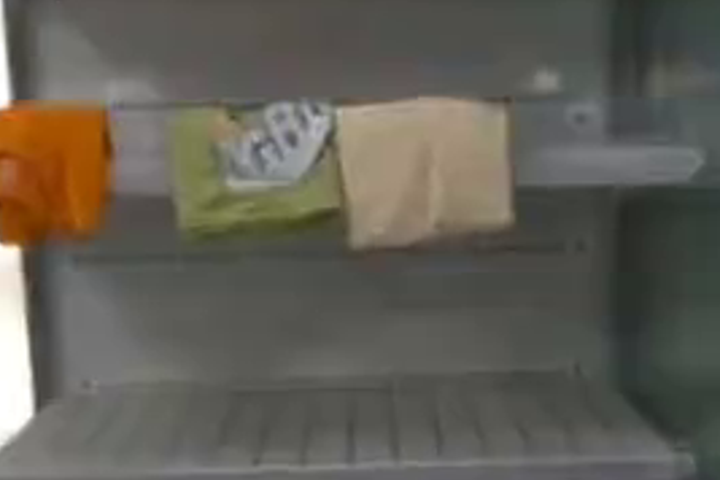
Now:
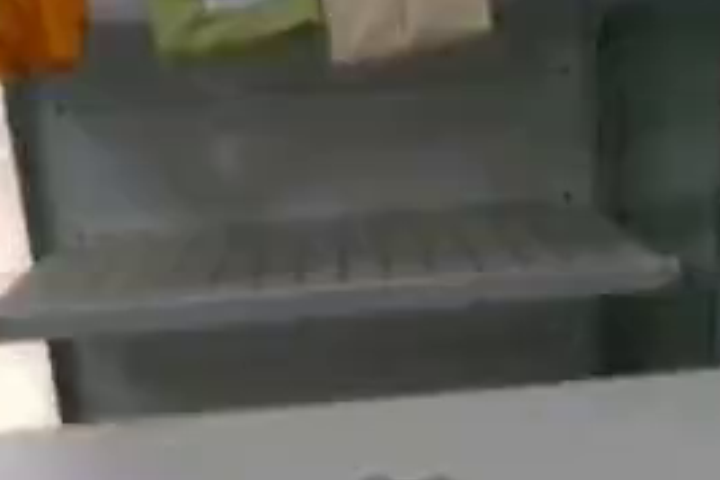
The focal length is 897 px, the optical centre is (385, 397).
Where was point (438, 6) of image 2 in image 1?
[459, 200]
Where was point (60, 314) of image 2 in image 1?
[58, 477]
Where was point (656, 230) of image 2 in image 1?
[672, 415]
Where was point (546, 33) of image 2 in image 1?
[563, 214]
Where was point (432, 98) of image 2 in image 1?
[448, 270]
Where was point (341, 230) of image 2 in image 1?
[350, 397]
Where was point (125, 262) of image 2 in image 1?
[128, 421]
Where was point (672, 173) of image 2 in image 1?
[689, 367]
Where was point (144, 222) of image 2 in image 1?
[151, 375]
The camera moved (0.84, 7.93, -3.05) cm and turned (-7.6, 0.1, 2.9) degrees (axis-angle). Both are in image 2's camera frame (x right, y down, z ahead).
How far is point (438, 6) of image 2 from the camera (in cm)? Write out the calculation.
In image 1: (459, 200)
Lens distortion: small
Corrected for the turn = (459, 200) rotated by (7.6, -0.1, -2.9) degrees = (447, 67)
Parallax in y = 67 - 6 = 61 px
Pixels from centre = 67 - 397 = -330 px
Depth = (focal length · move down - pixels from centre · move ahead) / parallax = (897 · 7.93 - (-330) · (-3.05)) / 61 = (7113.21 - 1006.5) / 61 = 6106.71 / 61 = 100.1 cm
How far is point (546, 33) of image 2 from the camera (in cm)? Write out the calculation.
In image 1: (563, 214)
Lens distortion: small
Corrected for the turn = (563, 214) rotated by (7.6, -0.1, -2.9) degrees = (555, 77)
Parallax in y = 77 - 33 = 44 px
Pixels from centre = 77 - 397 = -320 px
Depth = (focal length · move down - pixels from centre · move ahead) / parallax = (897 · 7.93 - (-320) · (-3.05)) / 44 = (7113.21 - 976) / 44 = 6137.21 / 44 = 139.5 cm
